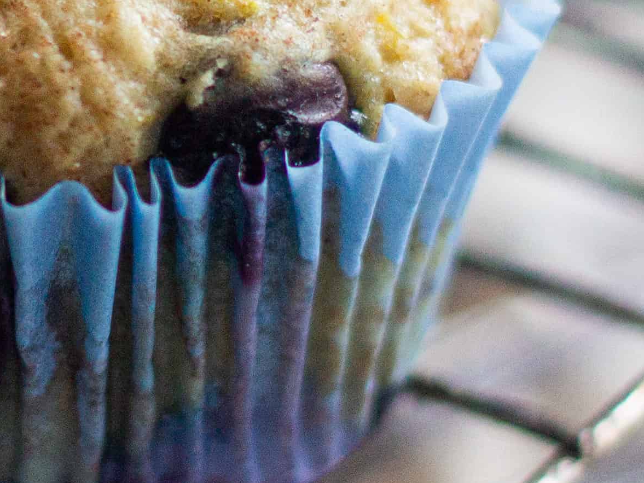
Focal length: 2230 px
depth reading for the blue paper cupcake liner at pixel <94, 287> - 0.161 m.
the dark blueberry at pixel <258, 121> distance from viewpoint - 0.160 m.
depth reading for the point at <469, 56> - 0.169 m.
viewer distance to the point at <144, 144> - 0.160 m.
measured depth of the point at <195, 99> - 0.160 m.
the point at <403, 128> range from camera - 0.162 m.
